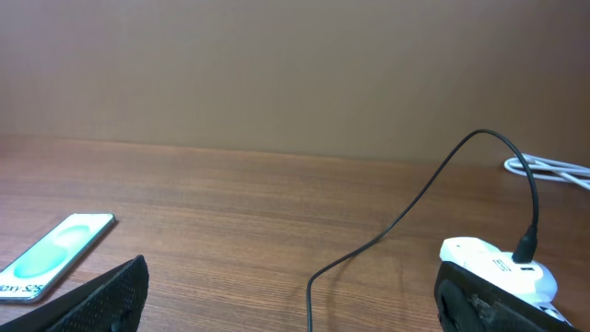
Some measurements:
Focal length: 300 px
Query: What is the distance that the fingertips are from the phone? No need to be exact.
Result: 38 centimeters
